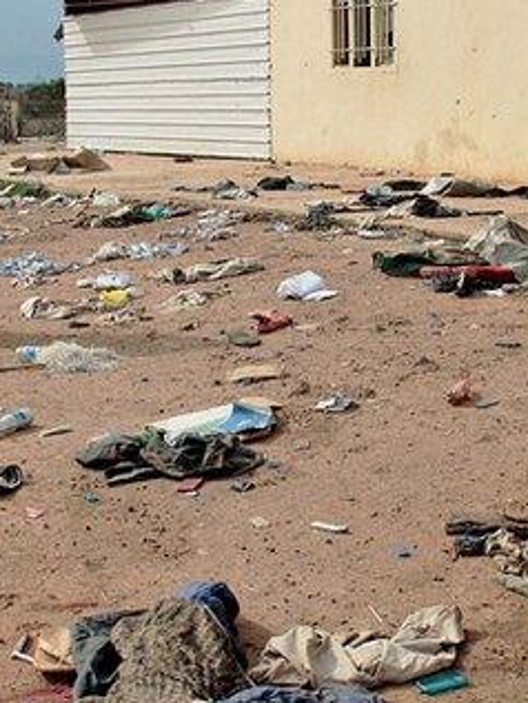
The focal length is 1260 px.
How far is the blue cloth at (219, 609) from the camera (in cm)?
339.5
